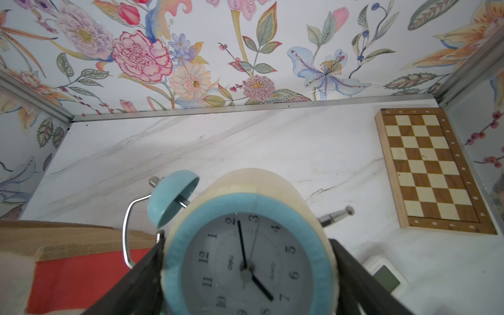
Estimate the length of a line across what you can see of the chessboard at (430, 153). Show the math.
Actual span ~ 23.9 cm
Edge pixels: (420, 108), (448, 230)
Span in the image = sqrt((448 - 420)**2 + (230 - 108)**2) = 125 px
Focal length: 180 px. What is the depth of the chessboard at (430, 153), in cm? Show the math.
Distance = focal length * actual span / span in the image = 180 * 23.9 / 125 = 34.4 cm
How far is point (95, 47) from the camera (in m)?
0.42
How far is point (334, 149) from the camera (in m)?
0.42
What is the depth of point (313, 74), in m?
0.45
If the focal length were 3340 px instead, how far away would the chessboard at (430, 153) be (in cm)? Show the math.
Distance = focal length * actual span / span in the image = 3340 * 23.9 / 125 = 638.6 cm
